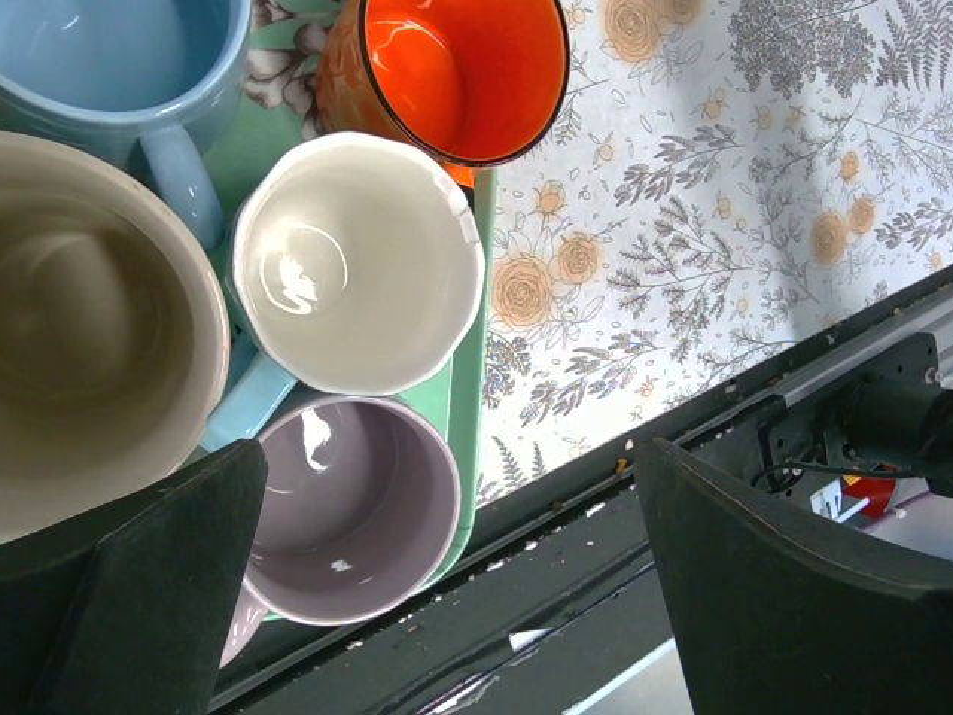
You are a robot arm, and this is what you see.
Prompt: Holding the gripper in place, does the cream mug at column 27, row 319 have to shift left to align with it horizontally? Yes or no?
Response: No

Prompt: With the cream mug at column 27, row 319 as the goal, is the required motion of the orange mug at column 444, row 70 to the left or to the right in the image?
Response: Left

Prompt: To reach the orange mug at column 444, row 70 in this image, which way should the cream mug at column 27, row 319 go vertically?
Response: Up

